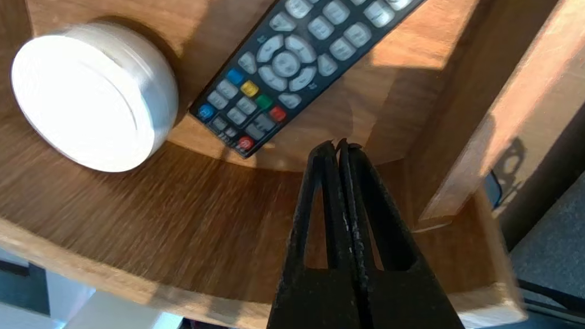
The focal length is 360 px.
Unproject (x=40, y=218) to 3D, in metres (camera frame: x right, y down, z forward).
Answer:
(-0.128, 0.027, 0.183)

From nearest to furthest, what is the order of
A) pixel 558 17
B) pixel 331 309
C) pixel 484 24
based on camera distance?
pixel 331 309, pixel 558 17, pixel 484 24

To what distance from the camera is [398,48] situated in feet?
0.595

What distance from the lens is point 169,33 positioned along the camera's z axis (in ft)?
0.681

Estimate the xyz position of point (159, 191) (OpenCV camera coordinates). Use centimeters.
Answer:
(-8.1, 1.7, 22.2)

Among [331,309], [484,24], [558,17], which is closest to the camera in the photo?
[331,309]

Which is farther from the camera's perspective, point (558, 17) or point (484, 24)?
point (484, 24)

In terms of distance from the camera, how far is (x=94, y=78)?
0.566ft

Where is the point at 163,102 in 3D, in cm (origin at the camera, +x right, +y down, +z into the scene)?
(-7.0, -3.3, 19.4)

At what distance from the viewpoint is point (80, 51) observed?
0.168m

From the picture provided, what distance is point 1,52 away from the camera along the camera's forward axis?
21.1 cm

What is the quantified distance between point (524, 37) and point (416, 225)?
3.60 inches

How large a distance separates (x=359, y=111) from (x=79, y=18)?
7.02 inches

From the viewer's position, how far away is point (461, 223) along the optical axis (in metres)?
0.160

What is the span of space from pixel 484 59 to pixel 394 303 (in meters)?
0.123

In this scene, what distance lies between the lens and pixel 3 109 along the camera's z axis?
0.203 metres

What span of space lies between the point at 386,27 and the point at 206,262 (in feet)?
0.482

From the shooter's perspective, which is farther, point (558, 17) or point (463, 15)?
point (463, 15)

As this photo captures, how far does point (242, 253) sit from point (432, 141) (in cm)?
11.7

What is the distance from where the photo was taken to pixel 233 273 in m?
0.188

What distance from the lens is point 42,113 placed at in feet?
0.626

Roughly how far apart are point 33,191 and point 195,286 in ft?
0.330

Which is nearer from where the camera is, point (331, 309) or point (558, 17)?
point (331, 309)
